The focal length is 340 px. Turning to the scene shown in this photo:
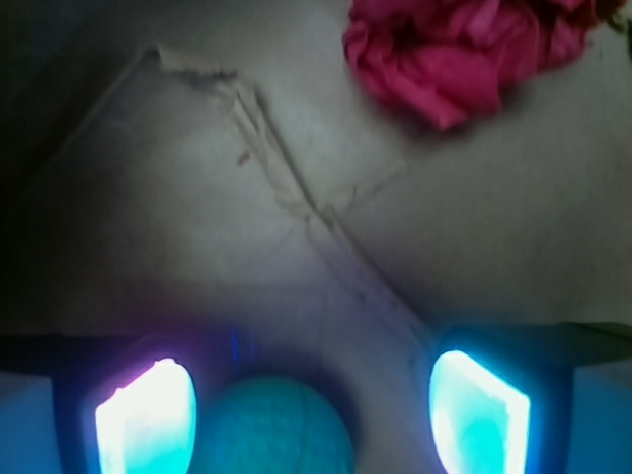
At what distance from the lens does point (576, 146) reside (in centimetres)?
8.9

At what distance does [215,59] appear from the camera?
0.084 metres

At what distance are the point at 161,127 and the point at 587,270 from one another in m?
0.125

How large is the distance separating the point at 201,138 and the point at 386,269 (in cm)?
6.1

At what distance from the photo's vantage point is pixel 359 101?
0.087 m

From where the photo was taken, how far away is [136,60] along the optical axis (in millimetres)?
82

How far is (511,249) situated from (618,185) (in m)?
0.037

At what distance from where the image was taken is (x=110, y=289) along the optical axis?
0.091m

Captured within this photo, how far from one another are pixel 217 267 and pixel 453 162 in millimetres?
70

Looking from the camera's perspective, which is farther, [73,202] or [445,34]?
[73,202]

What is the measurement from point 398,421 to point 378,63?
0.306 ft

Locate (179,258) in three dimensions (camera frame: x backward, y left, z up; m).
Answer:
(-0.090, 0.037, -0.006)

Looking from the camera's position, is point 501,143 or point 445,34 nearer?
point 445,34

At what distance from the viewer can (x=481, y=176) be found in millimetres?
90

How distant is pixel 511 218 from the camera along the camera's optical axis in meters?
0.092

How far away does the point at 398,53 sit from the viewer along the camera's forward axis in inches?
2.67

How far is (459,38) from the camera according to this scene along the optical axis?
63mm

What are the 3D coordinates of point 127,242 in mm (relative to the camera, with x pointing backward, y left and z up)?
(-89, 52, -2)

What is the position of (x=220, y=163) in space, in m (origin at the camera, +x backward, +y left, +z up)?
(-0.087, 0.025, 0.019)

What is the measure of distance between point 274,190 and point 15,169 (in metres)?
0.071

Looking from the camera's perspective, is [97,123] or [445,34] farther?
[97,123]
